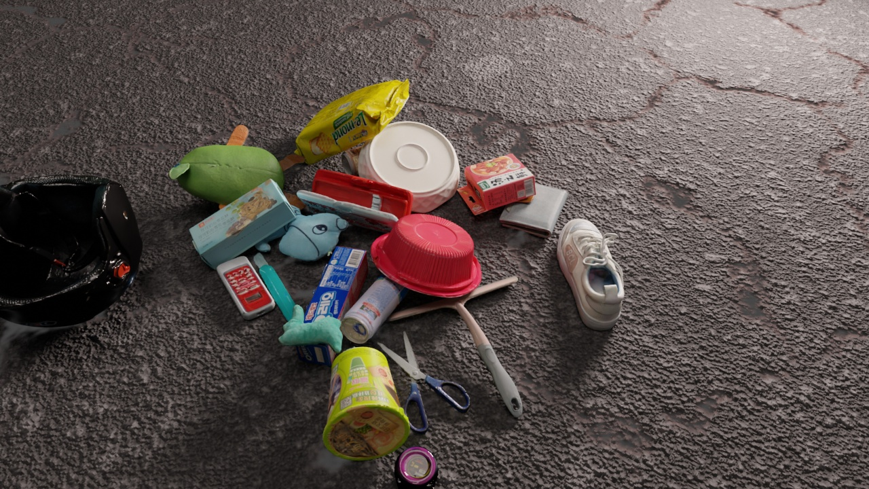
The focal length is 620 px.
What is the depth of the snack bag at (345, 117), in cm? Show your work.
Edge pixels: (296, 145), (409, 94)
True size across the line of sight ≈ 25.4 cm
Size in the image = √((409 − 296)² + (145 − 94)²) = 124 px
Distance from the camera = focal length × true size ÷ size in the image = 620 × 25.4 ÷ 124 = 127.0 cm
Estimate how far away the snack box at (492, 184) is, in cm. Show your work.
Edge pixels: (459, 193), (533, 174)
True size across the line of sight ≈ 14.7 cm
Size in the image = √((533 − 459)² + (193 − 174)²) = 76 px
Distance from the camera = focal length × true size ÷ size in the image = 620 × 14.7 ÷ 76 = 119.9 cm
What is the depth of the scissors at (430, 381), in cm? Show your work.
Edge pixels: (383, 344), (419, 433)
True size across the line of sight ≈ 14.0 cm
Size in the image = √((419 − 383)² + (433 − 344)²) = 96 px
Distance from the camera = focal length × true size ÷ size in the image = 620 × 14.0 ÷ 96 = 90.4 cm
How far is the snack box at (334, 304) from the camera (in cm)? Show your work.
Edge pixels: (354, 248), (308, 362)
True size across the line of sight ≈ 19.5 cm
Size in the image = √((354 − 308)² + (362 − 248)²) = 123 px
Distance from the camera = focal length × true size ÷ size in the image = 620 × 19.5 ÷ 123 = 98.3 cm
